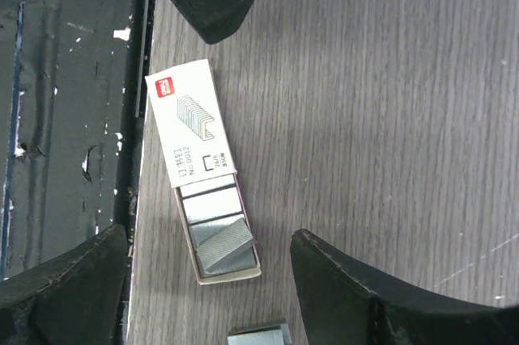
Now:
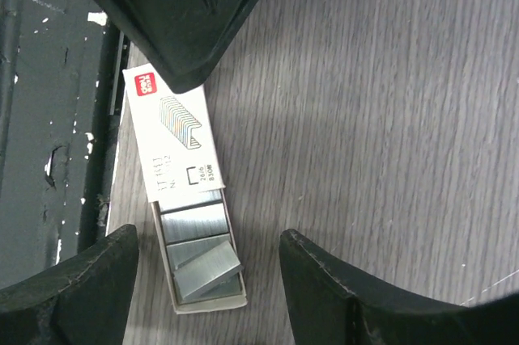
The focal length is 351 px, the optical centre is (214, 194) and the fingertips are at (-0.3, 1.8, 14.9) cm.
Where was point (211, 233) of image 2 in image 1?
[227, 214]
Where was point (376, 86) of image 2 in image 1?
[370, 75]
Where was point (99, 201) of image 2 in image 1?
[129, 193]
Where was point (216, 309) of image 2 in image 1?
[235, 279]
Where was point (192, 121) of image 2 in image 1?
[205, 116]
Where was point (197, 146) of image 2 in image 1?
[211, 137]
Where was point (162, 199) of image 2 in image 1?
[183, 185]
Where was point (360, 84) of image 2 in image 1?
[355, 75]
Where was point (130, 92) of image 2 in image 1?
[152, 95]
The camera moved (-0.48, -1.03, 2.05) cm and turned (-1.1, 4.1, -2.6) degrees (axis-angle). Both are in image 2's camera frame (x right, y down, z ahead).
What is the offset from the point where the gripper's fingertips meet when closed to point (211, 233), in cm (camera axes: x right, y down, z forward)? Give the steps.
Same point in image 1: (227, 214)
Lens distortion: small
Corrected for the turn = (227, 214) rotated by (1.1, -4.1, 2.6) degrees = (201, 207)
Parallax in y = 207 - 233 = -26 px
Pixels from centre = 207 - 194 = 13 px
Depth = (focal length * move down - pixels from centre * move ahead) / parallax = (351 * (-1.03) - 13 * 2.05) / (-26) = (-361.53 - 26.65) / (-26) = -388.18 / (-26) = 14.9 cm
Right of the camera = (x - centre x) * depth / focal length = (211 - 214) * 14.9 / 351 = -0.1 cm
Down from the camera = (y - centre y) * depth / focal length = (233 - 194) * 14.9 / 351 = 1.7 cm
From the fingertips = (right, down, depth) - fingertips = (-0.1, 1.7, 14.9) - (-0.3, 1.8, 14.9) = (0.2, -0.1, 0.0) cm
If I closed now, would that point be between the fingertips? yes
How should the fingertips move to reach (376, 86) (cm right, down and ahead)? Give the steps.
Same point in image 1: (370, 75)
Lens distortion: small
Corrected for the turn = (370, 75) rotated by (1.1, -4.1, 2.6) degrees = (347, 78)
Parallax in x = 347 - 376 = -29 px
Pixels from centre = 347 - 214 = 133 px
Depth = (focal length * move right - pixels from centre * move ahead) / parallax = (351 * (-0.48) - 133 * 2.05) / (-29) = (-168.48 - 272.65) / (-29) = -441.13 / (-29) = 15.2 cm
Right of the camera = (x - centre x) * depth / focal length = (376 - 214) * 15.2 / 351 = 7.0 cm
Down from the camera = (y - centre y) * depth / focal length = (86 - 194) * 15.2 / 351 = -4.7 cm
From the fingertips = (right, down, depth) - fingertips = (7.0, -4.7, 15.2) - (-0.3, 1.8, 14.9) = (7.3, -6.5, 0.3) cm
If I closed now, would that point be between the fingertips? no
